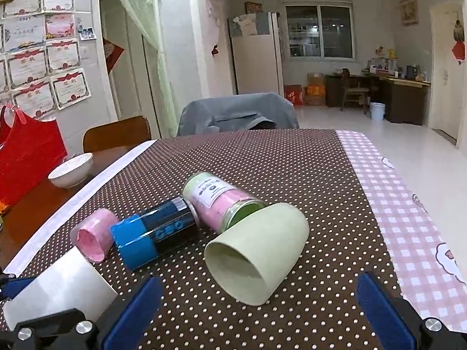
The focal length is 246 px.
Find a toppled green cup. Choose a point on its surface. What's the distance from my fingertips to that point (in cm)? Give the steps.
Where the fingertips would meet: at (260, 274), depth ≈ 12.9 cm
Toppled green cup: at (257, 255), depth ≈ 20.8 cm
Forward = object depth - fingertip depth = 20.8 - 12.9 = 7.9 cm
Right of the fingertips ≈ -0.2 cm
Down from the fingertips ≈ 0.5 cm
Straight-line distance = √(forward² + right² + down²) = √(7.9² + (-0.2)² + 0.5²) = 7.9 cm
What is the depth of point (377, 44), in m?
3.618
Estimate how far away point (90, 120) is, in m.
1.192
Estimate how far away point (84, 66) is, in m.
1.032
